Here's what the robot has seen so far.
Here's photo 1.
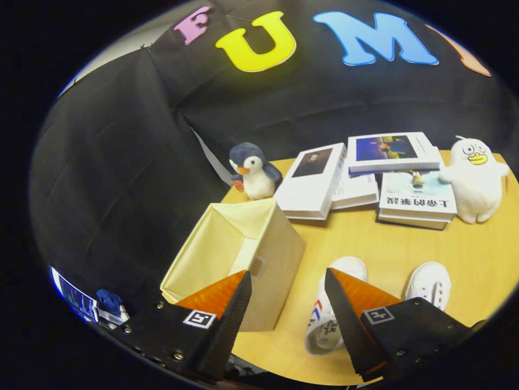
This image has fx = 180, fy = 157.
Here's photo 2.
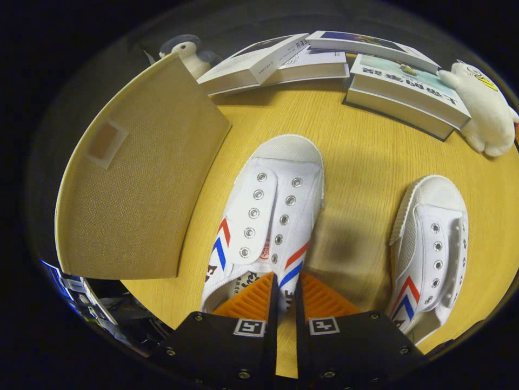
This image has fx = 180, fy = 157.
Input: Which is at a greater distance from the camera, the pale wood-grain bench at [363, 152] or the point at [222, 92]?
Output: Probably the point at [222, 92].
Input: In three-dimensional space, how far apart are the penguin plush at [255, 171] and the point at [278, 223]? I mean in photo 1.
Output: I get 0.261 metres.
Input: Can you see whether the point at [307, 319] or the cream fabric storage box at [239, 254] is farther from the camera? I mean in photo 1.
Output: It would be the cream fabric storage box at [239, 254].
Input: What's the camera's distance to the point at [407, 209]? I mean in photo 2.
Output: Depth: 0.112 metres.
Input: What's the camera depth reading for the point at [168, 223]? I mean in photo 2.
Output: It's roughly 0.190 metres from the lens.
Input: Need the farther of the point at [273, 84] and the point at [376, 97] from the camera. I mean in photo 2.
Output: The point at [273, 84], it's more distant.
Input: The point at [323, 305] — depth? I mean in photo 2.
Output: Roughly 0.082 metres from the viewpoint.
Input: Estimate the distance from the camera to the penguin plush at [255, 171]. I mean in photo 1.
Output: 0.511 metres, roughly.
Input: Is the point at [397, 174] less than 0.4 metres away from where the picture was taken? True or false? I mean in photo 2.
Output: True.
